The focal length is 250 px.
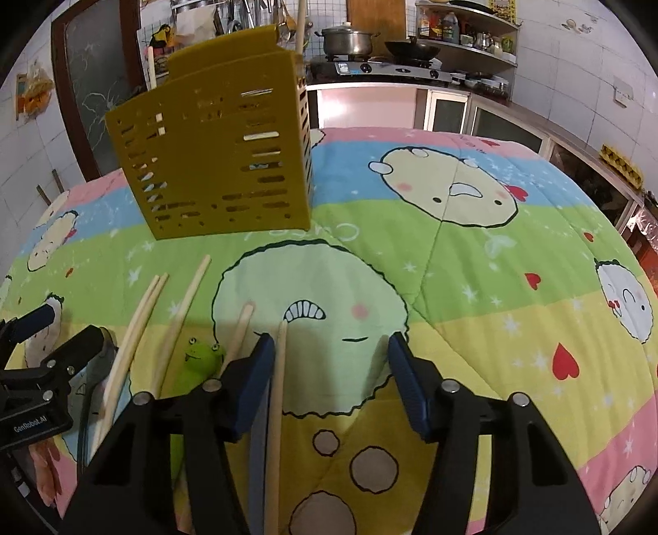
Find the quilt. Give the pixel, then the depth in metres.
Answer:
(514, 287), 0.136 metres

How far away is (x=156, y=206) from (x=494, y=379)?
0.27 metres

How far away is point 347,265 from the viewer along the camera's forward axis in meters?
0.16

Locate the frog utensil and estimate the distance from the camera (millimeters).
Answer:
(202, 359), 110 millimeters

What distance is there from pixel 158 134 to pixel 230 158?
61 millimetres

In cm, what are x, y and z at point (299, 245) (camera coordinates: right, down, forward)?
(-2.1, -1.7, 17.5)

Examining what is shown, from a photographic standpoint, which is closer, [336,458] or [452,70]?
[336,458]

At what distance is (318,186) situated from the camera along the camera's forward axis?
225mm

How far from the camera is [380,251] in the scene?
0.17m

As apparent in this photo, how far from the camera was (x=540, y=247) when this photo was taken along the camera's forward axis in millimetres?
156

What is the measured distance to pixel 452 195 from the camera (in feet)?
0.68

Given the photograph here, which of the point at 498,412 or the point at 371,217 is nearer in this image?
the point at 498,412

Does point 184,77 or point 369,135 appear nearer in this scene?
point 184,77

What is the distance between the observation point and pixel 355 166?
0.24 meters

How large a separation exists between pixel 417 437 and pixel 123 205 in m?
0.37

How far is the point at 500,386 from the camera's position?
0.10 m

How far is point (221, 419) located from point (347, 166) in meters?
0.24

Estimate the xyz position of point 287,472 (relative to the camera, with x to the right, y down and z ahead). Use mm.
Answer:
(-19, 89, 85)

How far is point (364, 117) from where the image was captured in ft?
3.42

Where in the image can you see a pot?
[348,39]
